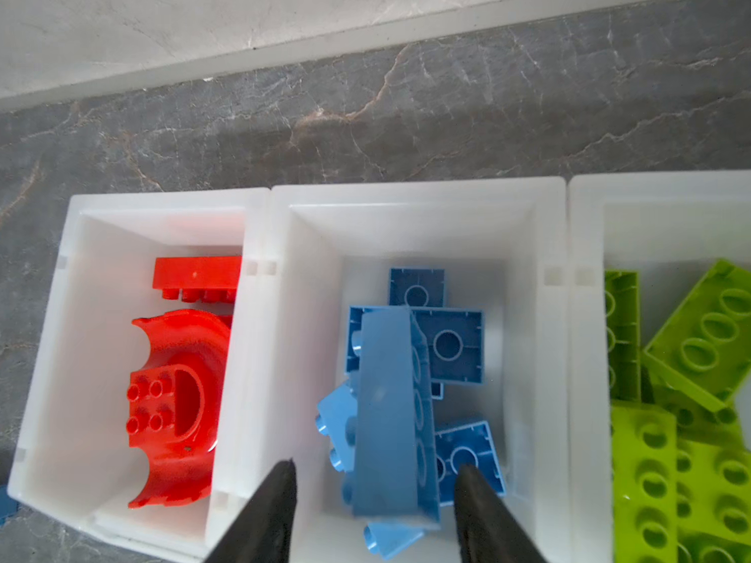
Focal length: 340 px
(1) Turn this photo upside down. Is the gripper then to the left or right of the lime green brick at (x=717, y=489)?
Solution: right
(2) If the gripper were directly over the lime green lego at (x=704, y=351) but should be over the blue brick at (x=418, y=288), which way should it shift to correct the error, right or left?
Solution: left
(3) If the arm on the image's right takes whichever of the two is further right, which does it take, the blue brick at (x=418, y=288) or the lime green brick at (x=717, y=489)?
Solution: the lime green brick
(4) If a rail moved the gripper sideways until it reached the lime green lego at (x=704, y=351), would it carry the gripper left or right in the camera image?
Solution: right
